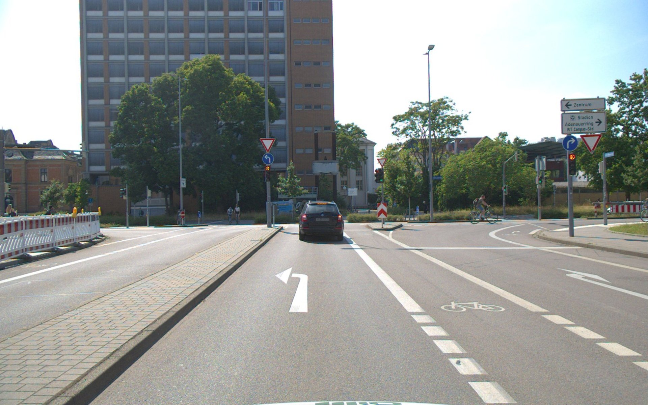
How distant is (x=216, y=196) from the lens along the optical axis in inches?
2630

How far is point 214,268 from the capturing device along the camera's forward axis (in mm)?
11095

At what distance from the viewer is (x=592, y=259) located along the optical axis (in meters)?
14.4

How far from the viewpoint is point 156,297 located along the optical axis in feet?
25.7

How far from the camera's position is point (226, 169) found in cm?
6771

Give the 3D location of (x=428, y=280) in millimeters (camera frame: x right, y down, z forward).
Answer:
(1912, 1491, 10532)

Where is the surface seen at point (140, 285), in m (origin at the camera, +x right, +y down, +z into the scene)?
(-3.08, 1.34, 8.88)

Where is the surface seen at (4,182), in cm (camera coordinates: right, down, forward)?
(-2004, -102, 3366)

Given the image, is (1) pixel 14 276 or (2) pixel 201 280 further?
(1) pixel 14 276

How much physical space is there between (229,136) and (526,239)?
5113cm

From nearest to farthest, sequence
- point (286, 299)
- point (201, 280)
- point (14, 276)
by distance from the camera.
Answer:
point (286, 299)
point (201, 280)
point (14, 276)

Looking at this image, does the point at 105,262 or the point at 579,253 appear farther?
the point at 579,253

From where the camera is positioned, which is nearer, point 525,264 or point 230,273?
point 230,273

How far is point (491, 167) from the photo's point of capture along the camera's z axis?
57613 mm

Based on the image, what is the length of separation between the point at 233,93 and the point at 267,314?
63.6m

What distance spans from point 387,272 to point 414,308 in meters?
3.88

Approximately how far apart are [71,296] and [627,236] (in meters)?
18.9

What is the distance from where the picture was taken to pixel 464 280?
10520 millimetres

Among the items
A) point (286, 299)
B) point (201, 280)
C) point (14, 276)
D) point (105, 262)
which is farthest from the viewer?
point (105, 262)

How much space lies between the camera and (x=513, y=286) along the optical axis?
9828mm

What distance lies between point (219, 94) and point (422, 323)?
63.9 metres

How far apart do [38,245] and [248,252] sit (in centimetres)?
686

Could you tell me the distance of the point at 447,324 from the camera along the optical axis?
6912mm
